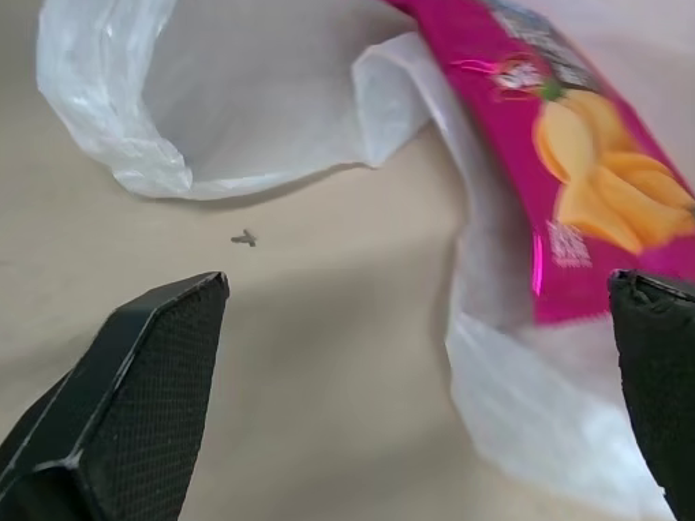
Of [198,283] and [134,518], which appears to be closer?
[134,518]

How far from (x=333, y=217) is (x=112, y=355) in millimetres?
121

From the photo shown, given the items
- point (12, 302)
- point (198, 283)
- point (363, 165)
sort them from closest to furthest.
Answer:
point (198, 283) → point (12, 302) → point (363, 165)

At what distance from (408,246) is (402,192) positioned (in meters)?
0.02

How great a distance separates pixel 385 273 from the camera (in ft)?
0.58

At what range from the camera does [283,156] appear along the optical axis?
192mm

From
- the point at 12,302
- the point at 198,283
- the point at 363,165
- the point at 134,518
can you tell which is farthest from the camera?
the point at 363,165

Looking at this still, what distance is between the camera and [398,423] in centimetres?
14.6

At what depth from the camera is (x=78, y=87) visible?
0.13 meters

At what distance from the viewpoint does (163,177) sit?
0.16 m

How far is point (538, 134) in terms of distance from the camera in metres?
0.19

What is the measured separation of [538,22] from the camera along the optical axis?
234mm

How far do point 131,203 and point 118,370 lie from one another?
0.11m

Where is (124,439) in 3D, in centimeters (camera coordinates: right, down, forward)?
(-2.6, 2.1, 6.4)

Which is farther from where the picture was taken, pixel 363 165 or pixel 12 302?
pixel 363 165

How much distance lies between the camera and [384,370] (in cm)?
15.5

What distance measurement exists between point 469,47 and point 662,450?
0.17 meters

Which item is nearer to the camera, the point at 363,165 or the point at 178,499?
the point at 178,499

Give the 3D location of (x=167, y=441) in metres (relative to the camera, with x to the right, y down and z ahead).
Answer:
(-0.025, 0.025, 0.075)

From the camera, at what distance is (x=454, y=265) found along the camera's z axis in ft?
0.61

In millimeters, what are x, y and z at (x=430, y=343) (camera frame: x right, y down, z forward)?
(26, 25, 165)

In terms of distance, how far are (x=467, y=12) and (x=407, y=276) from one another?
11.8 centimetres
